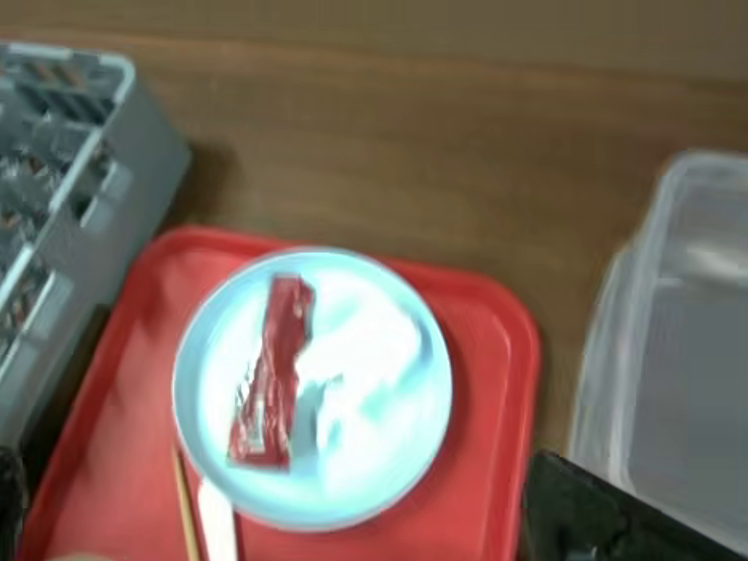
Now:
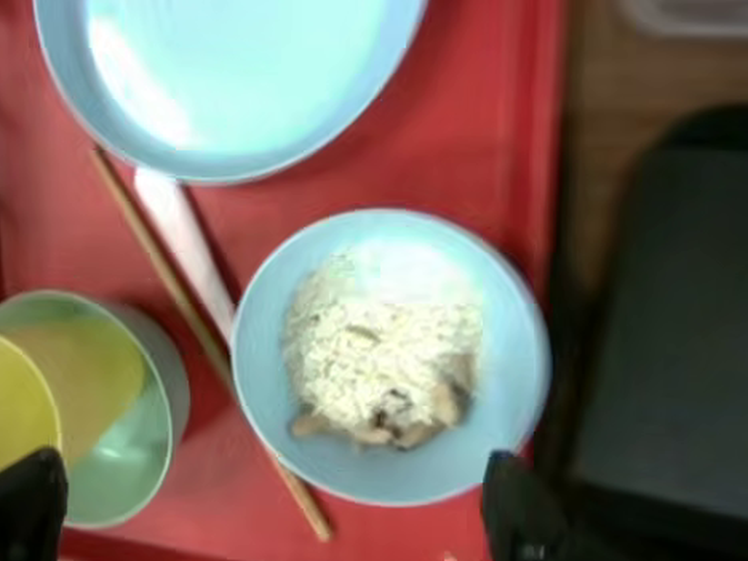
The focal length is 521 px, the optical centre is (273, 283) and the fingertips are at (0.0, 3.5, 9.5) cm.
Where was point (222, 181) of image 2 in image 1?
[267, 520]
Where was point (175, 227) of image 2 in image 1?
[216, 540]
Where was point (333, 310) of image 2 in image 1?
out of view
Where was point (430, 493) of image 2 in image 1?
out of view
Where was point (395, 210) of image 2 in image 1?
out of view
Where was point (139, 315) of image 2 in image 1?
out of view
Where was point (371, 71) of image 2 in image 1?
[392, 482]
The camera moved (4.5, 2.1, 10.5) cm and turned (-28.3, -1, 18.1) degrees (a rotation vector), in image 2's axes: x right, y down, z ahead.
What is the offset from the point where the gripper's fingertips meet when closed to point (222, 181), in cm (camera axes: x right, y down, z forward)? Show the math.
Same point in image 1: (267, 520)
Lens distortion: small
Corrected for the turn = (267, 520) rotated by (28.3, 1, -18.1) degrees = (305, 242)
Parallax in x = 305 - 222 = 83 px
Pixels from centre = 305 - 273 = 32 px
Depth = (focal length * move right - pixels from centre * move ahead) / parallax = (521 * 4.5 - 32 * 10.5) / 83 = (2344.5 - 336) / 83 = 2008.5 / 83 = 24.2 cm
Right of the camera = (x - centre x) * depth / focal length = (222 - 273) * 24.2 / 521 = -2.4 cm
Down from the camera = (y - centre y) * depth / focal length = (181 - 283) * 24.2 / 521 = -4.7 cm
From the fingertips = (right, down, depth) - fingertips = (-2.4, -4.7, 24.2) - (0.0, 3.5, 9.5) = (-2.4, -8.2, 14.7) cm
Between the fingers? no
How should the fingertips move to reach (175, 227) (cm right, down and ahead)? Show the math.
Same point in image 1: (216, 540)
Lens distortion: small
Corrected for the turn = (216, 540) rotated by (28.3, 1, -18.1) degrees = (266, 271)
Parallax in x = 266 - 175 = 91 px
Pixels from centre = 266 - 273 = -7 px
Depth = (focal length * move right - pixels from centre * move ahead) / parallax = (521 * 4.5 - (-7) * 10.5) / 91 = (2344.5 - (-73.5)) / 91 = 2418 / 91 = 26.6 cm
Right of the camera = (x - centre x) * depth / focal length = (175 - 273) * 26.6 / 521 = -5.0 cm
Down from the camera = (y - centre y) * depth / focal length = (227 - 283) * 26.6 / 521 = -2.9 cm
From the fingertips = (right, down, depth) - fingertips = (-5.0, -2.9, 26.6) - (0.0, 3.5, 9.5) = (-5.0, -6.4, 17.1) cm
Between the fingers? no
